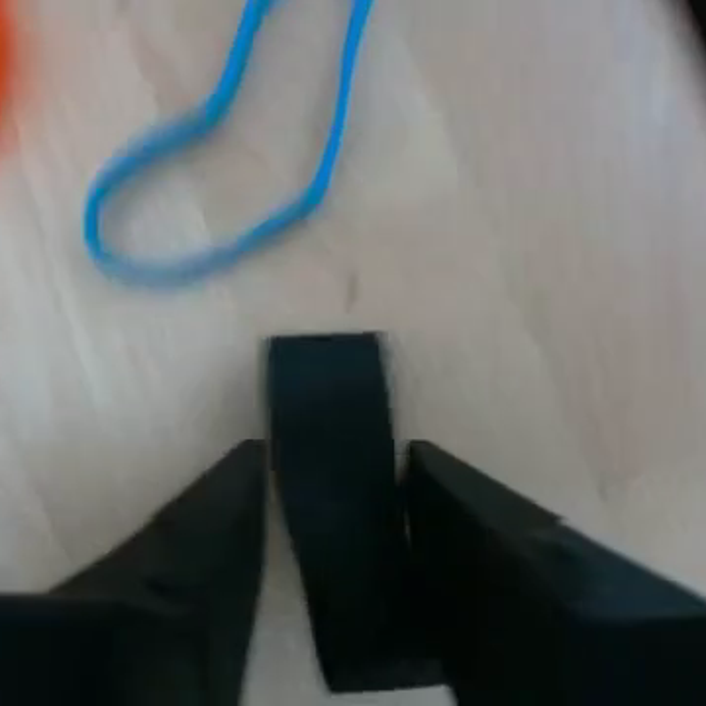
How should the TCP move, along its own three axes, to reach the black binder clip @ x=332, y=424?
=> Left: 0.1 centimeters / up: 1.1 centimeters / back: 0.6 centimeters
